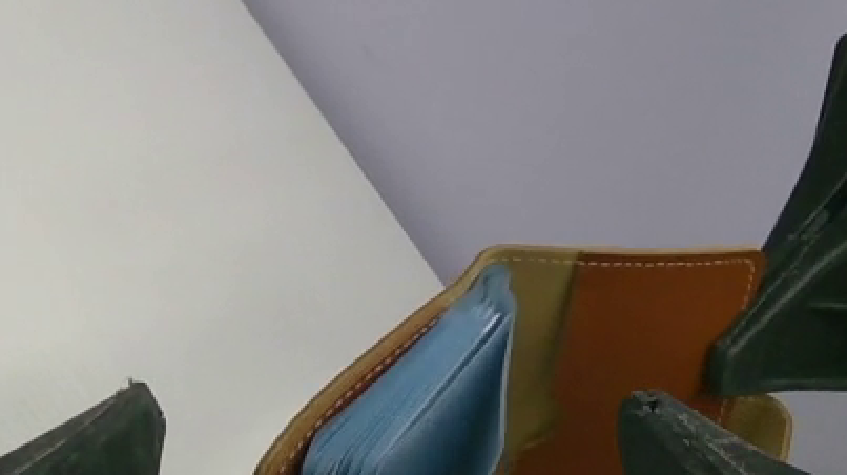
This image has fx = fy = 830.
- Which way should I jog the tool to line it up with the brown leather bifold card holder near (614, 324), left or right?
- right
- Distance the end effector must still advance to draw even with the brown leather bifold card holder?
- 4.7 cm
